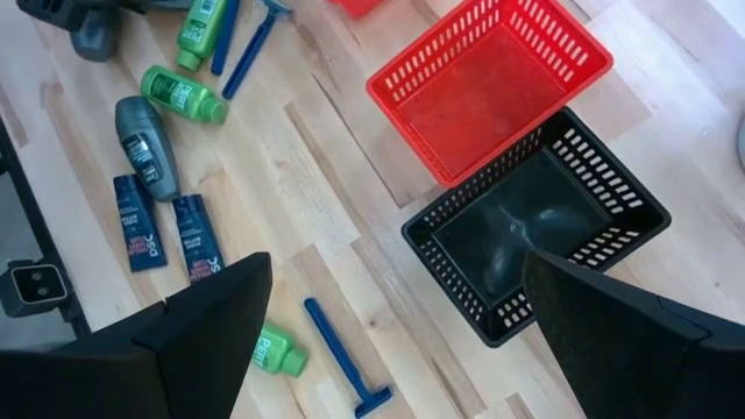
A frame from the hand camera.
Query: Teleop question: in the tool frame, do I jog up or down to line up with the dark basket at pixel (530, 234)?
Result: down
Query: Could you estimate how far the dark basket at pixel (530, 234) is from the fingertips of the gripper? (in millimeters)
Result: 246 mm
